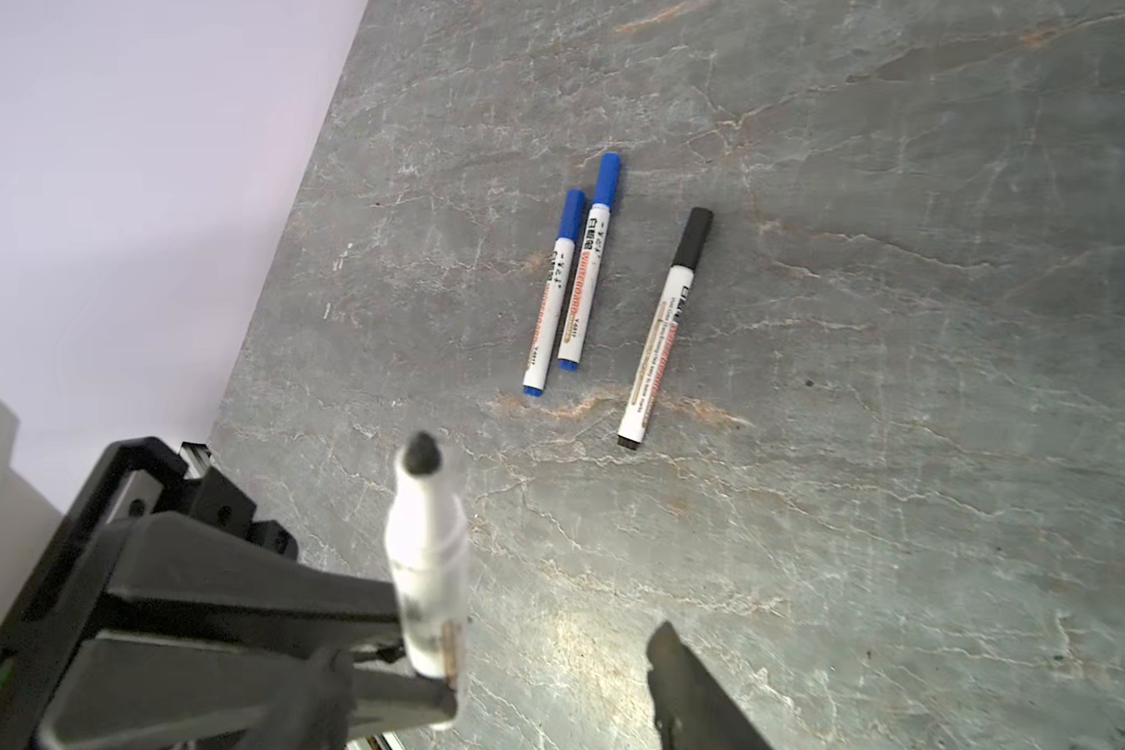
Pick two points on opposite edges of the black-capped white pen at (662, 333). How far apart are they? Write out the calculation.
Physical size ~ 13.7 cm
Endpoints: (626, 447), (702, 208)
Size in the image = sqrt((702 - 626)**2 + (447 - 208)**2) = 251 px
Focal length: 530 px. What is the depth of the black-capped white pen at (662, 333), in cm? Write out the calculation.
Distance = focal length * physical size / size in the image = 530 * 13.7 / 251 = 28.9 cm
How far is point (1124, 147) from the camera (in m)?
0.21
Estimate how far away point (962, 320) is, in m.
0.23
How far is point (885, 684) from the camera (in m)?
0.22
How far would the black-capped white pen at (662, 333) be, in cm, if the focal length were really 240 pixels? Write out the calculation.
Distance = focal length * physical size / size in the image = 240 * 13.7 / 251 = 13.1 cm
